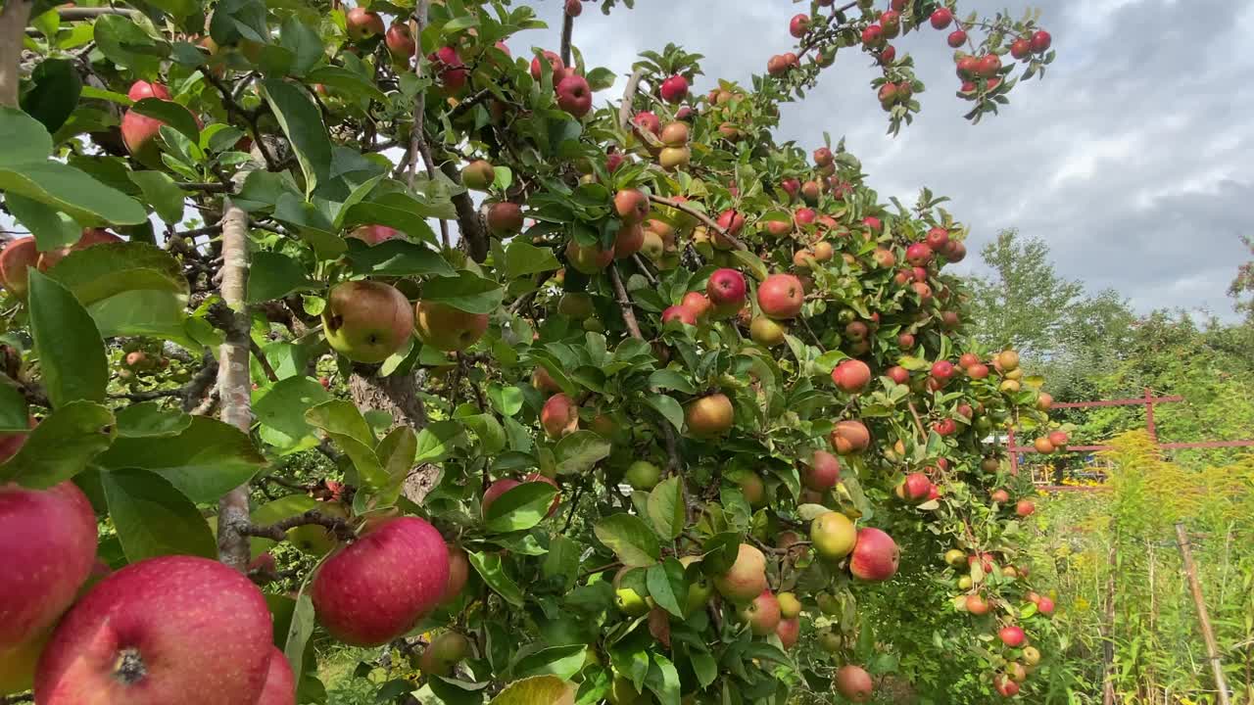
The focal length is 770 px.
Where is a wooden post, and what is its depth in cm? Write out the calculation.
Pixel: (1201, 614)
Edges: (1178, 522), (1226, 704)
Size in pixels = √((1226 − 1178)² + (704 − 522)²) = 188 px
Real size ≈ 80.9 cm
Distance from the camera = focal length × real size ÷ size in pixels = 770 × 80.9 ÷ 188 = 331.3 cm
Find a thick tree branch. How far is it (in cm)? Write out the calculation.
Pixel: (233, 379)
Edges: (233, 204), (233, 567)
Size in pixels = 567 − 204 = 363 px
Real size ≈ 36.8 cm
Distance from the camera = focal length × real size ÷ size in pixels = 770 × 36.8 ÷ 363 = 78.1 cm
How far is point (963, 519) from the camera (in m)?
3.091
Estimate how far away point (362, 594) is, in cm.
80.0
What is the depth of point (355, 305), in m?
0.942
